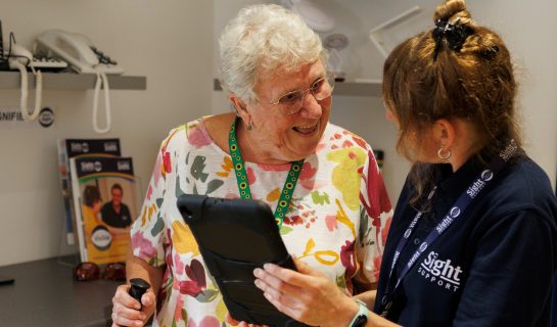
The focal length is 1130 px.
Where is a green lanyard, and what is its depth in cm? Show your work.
Location: (245, 184)
Endpoints: (228, 144), (289, 203)
Span in pixels = sqrt((289 - 228)^2 + (203 - 144)^2) = 85 px
True span: about 18.7 cm
Distance = focal length * true span / span in pixels = 1130 * 18.7 / 85 = 248.6 cm
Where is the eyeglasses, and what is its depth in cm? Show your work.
Location: (299, 95)
Endpoints: (279, 108), (333, 81)
Span in pixels = sqrt((333 - 279)^2 + (108 - 81)^2) = 60 px
True span: about 13.0 cm
Distance = focal length * true span / span in pixels = 1130 * 13.0 / 60 = 244.8 cm
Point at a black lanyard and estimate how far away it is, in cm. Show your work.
Location: (444, 222)
Endpoints: (380, 310), (513, 140)
Span in pixels = sqrt((513 - 380)^2 + (310 - 140)^2) = 216 px
True span: about 38.4 cm
Distance = focal length * true span / span in pixels = 1130 * 38.4 / 216 = 200.9 cm
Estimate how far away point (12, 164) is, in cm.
308.8
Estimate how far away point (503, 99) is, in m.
1.984
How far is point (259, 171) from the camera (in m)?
2.498
